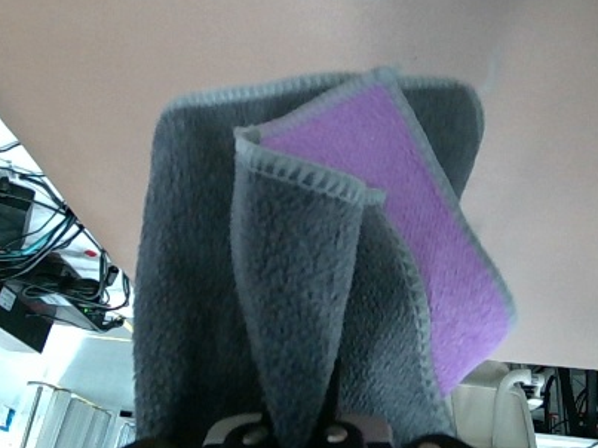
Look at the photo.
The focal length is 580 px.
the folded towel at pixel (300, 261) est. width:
10.2cm
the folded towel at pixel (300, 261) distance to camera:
12.8cm
